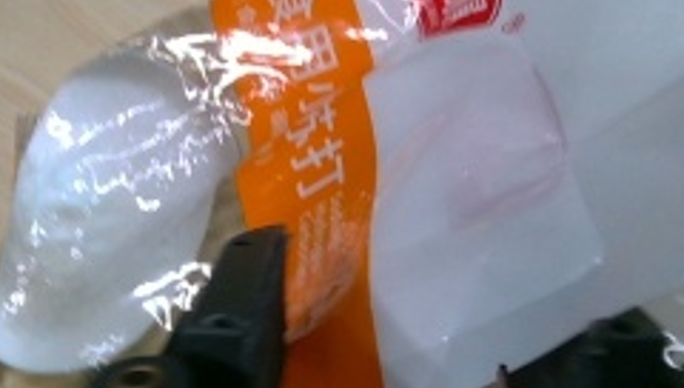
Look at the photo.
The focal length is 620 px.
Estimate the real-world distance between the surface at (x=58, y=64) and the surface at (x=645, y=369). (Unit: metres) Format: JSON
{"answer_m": 0.24}

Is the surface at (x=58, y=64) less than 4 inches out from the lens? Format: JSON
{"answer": false}

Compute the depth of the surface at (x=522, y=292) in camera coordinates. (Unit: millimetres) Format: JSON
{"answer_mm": 79}

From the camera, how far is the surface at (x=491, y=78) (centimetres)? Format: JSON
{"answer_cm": 12}

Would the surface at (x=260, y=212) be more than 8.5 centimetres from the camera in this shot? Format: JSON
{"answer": true}

